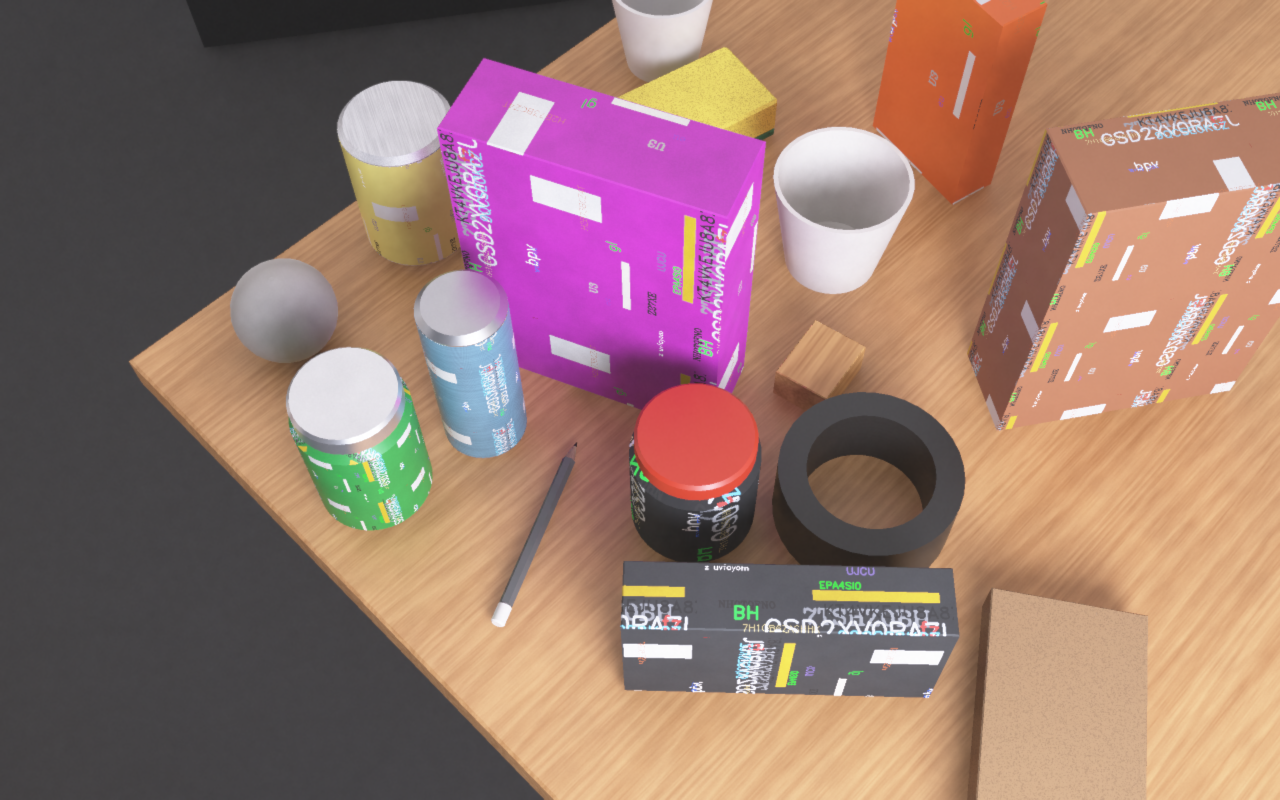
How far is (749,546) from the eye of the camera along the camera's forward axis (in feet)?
2.670

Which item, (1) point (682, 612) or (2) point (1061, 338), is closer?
(1) point (682, 612)

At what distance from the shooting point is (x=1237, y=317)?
78.9 cm

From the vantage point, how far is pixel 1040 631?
2.470 feet

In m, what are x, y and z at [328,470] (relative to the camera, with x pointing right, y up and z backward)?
(-0.176, -0.040, -0.755)

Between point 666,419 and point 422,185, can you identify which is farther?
point 422,185

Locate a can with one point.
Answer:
(400, 171)

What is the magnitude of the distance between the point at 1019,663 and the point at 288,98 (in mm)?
1616

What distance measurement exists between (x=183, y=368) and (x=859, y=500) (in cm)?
45.0

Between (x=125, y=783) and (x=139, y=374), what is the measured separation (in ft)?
2.558

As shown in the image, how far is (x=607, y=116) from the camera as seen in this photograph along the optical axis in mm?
710

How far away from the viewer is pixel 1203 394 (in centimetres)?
86.6

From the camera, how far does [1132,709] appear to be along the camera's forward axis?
729 millimetres

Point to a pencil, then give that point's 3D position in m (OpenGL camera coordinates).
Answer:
(534, 539), at (-0.064, -0.084, -0.809)

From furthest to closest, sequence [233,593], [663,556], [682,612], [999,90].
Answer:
[233,593] > [999,90] > [663,556] > [682,612]

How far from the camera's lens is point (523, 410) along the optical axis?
2.748ft

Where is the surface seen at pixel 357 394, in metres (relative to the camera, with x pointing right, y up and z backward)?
(-0.158, 0.003, -0.748)

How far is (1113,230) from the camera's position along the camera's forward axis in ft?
2.259

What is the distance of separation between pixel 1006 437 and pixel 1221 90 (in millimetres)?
365
